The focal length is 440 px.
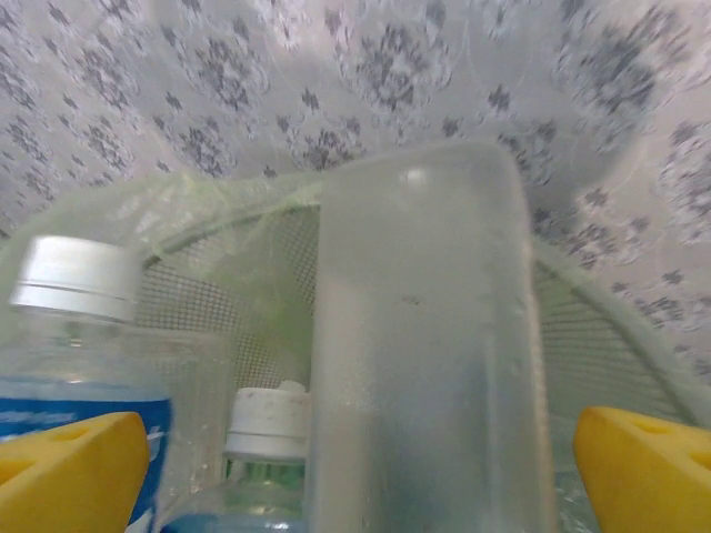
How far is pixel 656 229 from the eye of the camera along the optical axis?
260mm

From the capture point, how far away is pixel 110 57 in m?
0.305

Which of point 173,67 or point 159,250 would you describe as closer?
point 159,250

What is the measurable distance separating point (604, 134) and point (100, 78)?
0.347 meters

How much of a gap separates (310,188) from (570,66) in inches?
5.39

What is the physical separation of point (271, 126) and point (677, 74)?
232 mm

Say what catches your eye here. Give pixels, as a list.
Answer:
- clear bottle (422,333)

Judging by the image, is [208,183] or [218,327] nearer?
[208,183]

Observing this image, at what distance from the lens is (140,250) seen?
196 millimetres

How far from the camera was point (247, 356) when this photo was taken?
255mm

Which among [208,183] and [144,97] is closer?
[208,183]

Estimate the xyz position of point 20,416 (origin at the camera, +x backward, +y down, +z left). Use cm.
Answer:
(-10.9, 3.8, 8.5)

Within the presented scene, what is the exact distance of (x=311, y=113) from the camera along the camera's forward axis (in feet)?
0.927

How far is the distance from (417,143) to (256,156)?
0.430 feet

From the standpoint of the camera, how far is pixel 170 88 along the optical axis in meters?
0.308

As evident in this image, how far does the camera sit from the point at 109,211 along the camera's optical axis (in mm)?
190

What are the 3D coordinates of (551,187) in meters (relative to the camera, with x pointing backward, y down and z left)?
(-0.262, -0.049, -0.118)

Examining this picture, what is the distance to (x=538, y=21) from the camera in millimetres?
195
